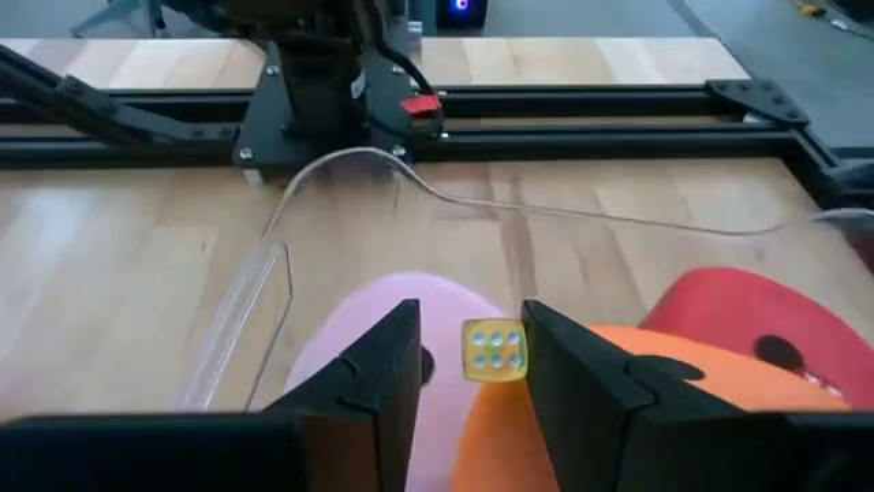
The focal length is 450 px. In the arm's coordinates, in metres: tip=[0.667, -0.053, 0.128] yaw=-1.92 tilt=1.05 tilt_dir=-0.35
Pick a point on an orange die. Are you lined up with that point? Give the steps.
Orange die: pixel (493, 351)
Where the gripper would land if it went straight down: (452, 463)
Error right in the image ≈ 0.003 m
Error up in the image ≈ -0.011 m (measured in the arm's xy plane; from this camera angle, the point appears above the landing spot)
Image right, in the arm's axes = (cos(yaw), sin(yaw)) = (cos(-1.92), sin(-1.92)) = (-0.342, -0.940)
Image up, in the arm's axes = (-sin(yaw), cos(yaw)) = (0.940, -0.342)
Move = error right · image right + error up · image up = 0.003 · (-0.342, -0.940) + (-0.011) · (0.940, -0.342) = (-0.011, 0.001) m
New position = tip + move = (0.667, -0.053) + (-0.011, 0.001) = (0.656, -0.052) m
Length of the move = √((-0.011)² + 0.001²) = 0.011 m
Lined up (within 0.02 m)? 0.011 < 0.02, so yes
